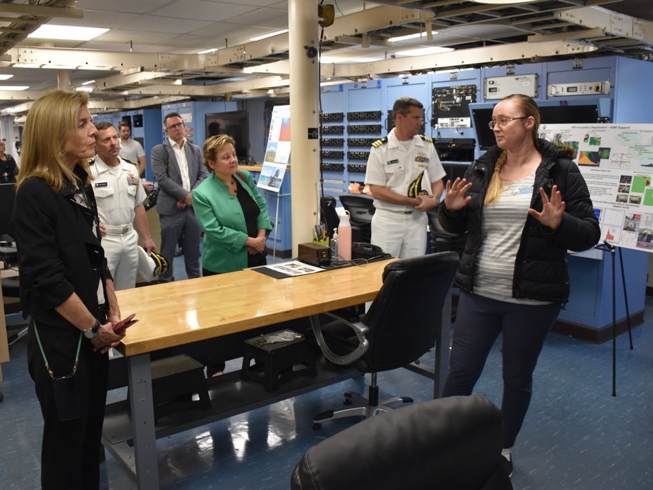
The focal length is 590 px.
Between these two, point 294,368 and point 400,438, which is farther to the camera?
point 294,368

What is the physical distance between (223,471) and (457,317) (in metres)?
1.39

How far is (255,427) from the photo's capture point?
11.1ft

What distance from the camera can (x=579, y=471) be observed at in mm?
2898

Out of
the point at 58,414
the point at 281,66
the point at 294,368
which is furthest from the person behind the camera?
the point at 281,66

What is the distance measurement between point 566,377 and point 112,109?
640 inches

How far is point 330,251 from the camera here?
3523mm

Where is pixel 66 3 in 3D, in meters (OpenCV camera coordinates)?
(-1.85, -1.72, 4.19)

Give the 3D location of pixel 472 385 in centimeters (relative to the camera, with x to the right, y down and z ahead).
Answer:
(69, 67, 279)

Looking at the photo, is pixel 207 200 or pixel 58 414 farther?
pixel 207 200

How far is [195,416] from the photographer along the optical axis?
270cm

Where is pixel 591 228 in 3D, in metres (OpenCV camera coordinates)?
(1.12, -0.07, 2.49)

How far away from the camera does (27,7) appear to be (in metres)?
4.06

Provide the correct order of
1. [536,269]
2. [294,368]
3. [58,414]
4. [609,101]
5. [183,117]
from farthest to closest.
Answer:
[183,117] > [609,101] > [294,368] > [536,269] > [58,414]

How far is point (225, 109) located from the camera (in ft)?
41.1

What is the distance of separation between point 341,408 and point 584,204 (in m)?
1.76

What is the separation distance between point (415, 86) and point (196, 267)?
10.6ft

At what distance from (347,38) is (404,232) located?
2380 millimetres

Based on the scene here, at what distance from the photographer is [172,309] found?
2641mm

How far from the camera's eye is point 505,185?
2.67 metres

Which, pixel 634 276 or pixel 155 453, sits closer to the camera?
pixel 155 453

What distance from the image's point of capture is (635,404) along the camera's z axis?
12.0ft

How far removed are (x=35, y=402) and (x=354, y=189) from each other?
3906 mm
